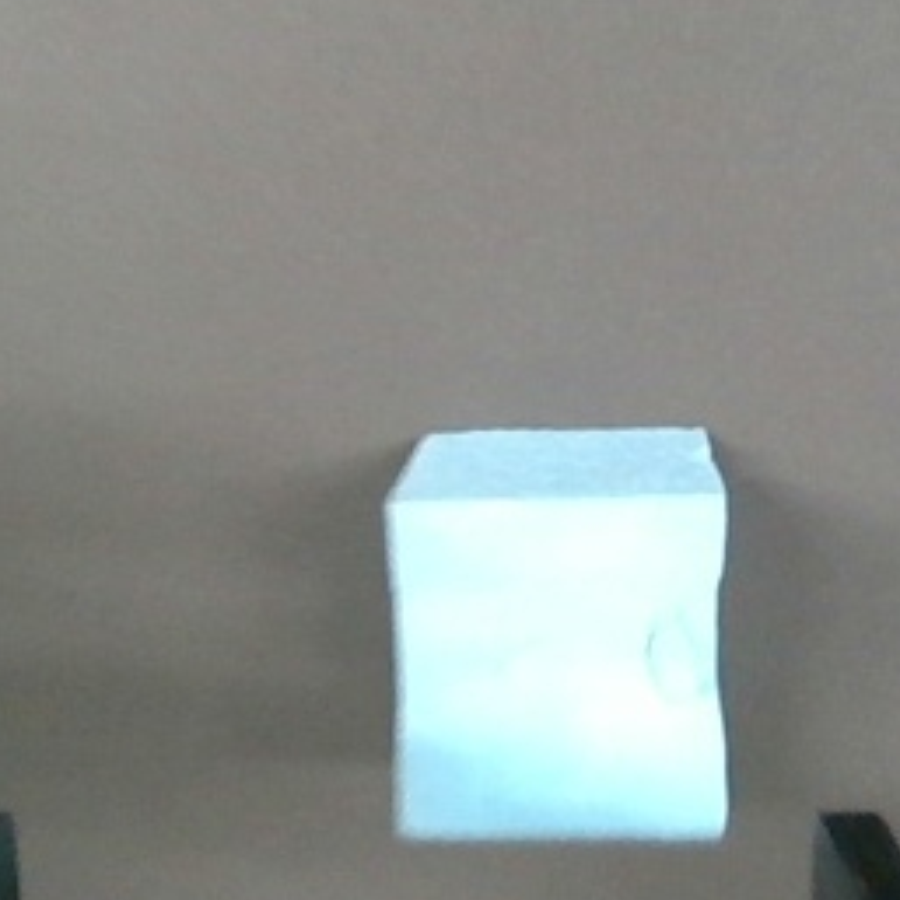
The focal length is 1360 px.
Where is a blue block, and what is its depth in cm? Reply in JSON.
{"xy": [558, 555], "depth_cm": 23.5}
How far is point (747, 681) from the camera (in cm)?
29.1
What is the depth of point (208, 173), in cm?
28.1
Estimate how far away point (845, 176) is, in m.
0.272
